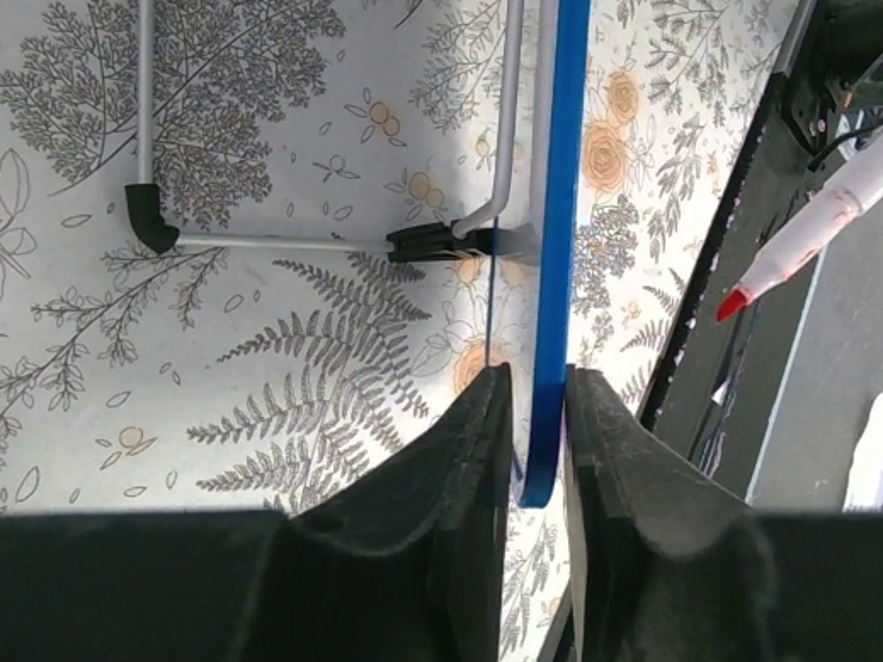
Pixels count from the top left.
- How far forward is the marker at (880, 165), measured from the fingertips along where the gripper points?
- 5 cm
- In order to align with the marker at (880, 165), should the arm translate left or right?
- right
